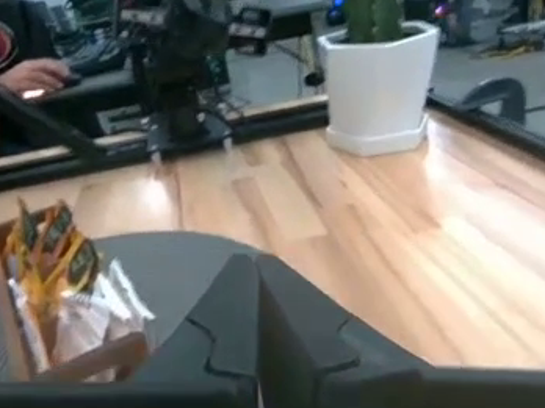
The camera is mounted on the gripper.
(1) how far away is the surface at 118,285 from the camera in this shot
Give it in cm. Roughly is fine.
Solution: It's roughly 32 centimeters from the lens.
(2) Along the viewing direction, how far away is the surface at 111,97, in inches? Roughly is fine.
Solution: It's about 41 inches away.
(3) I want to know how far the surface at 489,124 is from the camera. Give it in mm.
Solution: About 662 millimeters.
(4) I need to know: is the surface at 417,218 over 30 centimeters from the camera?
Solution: yes
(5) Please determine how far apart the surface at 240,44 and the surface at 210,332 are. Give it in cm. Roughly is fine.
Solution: They're about 56 centimeters apart.
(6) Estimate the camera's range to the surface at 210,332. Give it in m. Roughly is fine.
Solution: Depth: 0.07 meters.
